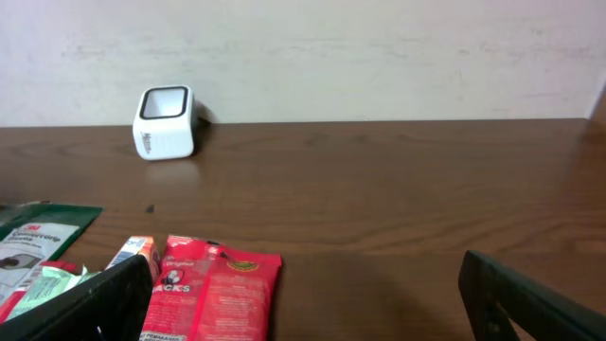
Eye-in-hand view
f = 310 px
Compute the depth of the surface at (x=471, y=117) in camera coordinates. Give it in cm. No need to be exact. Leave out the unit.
60
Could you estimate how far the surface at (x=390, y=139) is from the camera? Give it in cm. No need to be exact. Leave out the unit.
54
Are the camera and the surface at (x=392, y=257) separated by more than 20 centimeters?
Yes
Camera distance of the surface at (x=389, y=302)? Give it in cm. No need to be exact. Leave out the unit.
27
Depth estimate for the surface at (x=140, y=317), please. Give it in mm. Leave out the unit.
89
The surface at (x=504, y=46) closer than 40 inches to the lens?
Yes
